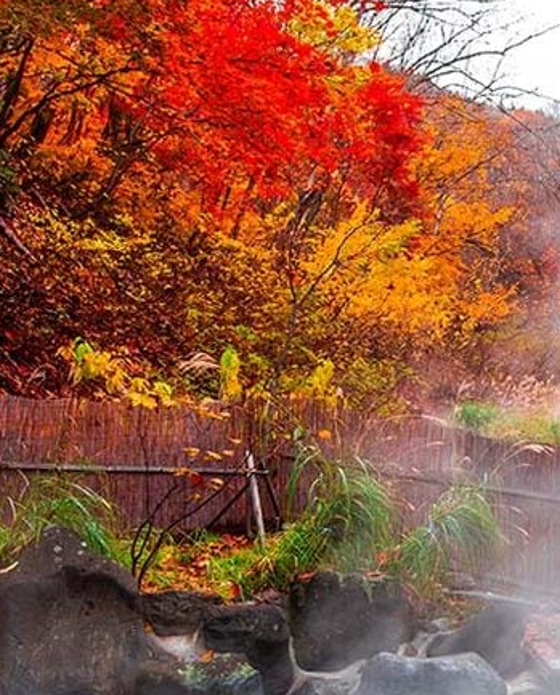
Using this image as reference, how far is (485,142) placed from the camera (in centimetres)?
1848

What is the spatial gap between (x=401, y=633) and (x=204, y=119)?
5.18 m

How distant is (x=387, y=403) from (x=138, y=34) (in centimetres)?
402

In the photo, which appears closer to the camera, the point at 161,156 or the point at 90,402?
the point at 90,402

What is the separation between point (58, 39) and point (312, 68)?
2453 mm

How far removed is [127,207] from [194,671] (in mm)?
8645

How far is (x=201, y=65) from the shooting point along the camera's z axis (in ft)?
33.0

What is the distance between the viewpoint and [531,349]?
67.7 ft

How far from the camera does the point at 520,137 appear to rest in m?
25.6

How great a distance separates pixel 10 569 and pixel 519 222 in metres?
20.2

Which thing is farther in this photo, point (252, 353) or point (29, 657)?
point (252, 353)

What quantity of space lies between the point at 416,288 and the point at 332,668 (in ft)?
23.1

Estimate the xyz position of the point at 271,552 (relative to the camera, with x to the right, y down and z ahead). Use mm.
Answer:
(-60, 1453, 7672)

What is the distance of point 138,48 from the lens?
353 inches

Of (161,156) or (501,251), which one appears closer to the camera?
(161,156)

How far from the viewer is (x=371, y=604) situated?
728cm

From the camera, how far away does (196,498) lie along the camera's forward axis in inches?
333

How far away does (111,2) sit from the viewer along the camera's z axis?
23.1 ft

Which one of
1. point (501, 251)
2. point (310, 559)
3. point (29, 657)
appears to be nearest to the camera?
point (29, 657)

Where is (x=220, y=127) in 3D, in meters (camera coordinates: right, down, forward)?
(-0.52, -1.97, 10.56)

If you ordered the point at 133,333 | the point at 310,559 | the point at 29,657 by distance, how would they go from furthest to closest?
1. the point at 133,333
2. the point at 310,559
3. the point at 29,657

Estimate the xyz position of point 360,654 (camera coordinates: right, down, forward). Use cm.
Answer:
(54, 207, 719)

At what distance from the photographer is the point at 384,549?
7819mm
